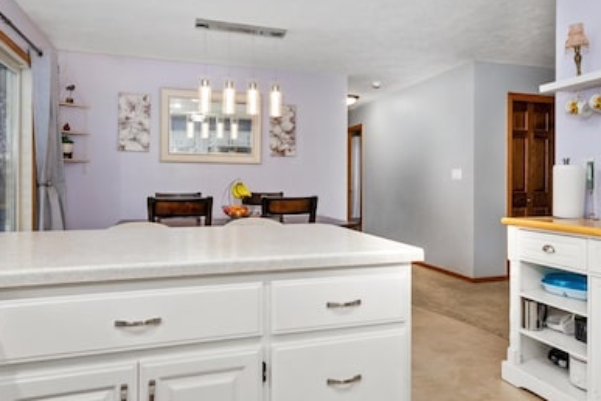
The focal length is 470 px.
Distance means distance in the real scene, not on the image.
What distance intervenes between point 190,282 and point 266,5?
2.72 m

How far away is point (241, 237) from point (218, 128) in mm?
3243

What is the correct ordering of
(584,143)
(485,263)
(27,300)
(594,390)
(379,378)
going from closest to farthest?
(27,300), (379,378), (594,390), (584,143), (485,263)

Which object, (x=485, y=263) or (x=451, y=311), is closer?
(x=451, y=311)

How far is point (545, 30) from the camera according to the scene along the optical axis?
383 cm

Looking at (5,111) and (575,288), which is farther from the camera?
(5,111)

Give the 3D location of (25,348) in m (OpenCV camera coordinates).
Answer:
(-0.67, 0.36, 1.22)

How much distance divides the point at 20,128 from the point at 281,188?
8.54 ft

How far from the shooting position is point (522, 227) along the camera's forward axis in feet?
8.44

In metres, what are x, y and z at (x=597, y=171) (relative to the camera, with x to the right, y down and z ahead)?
(1.69, -0.16, 2.55)

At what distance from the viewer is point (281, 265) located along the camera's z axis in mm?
1373

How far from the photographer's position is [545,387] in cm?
245

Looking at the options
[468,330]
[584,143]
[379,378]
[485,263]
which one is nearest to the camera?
[379,378]

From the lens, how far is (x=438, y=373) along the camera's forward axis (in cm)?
282

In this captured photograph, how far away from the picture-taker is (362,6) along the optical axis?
3423 mm

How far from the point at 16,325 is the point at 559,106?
2.95 m

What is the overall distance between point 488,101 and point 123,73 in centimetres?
394

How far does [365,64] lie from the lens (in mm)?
5150

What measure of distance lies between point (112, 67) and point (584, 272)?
468 centimetres

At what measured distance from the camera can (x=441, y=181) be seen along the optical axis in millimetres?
5549

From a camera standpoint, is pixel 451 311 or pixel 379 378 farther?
pixel 451 311

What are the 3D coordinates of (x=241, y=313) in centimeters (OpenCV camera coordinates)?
(-16, 32, 137)

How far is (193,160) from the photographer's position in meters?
5.17
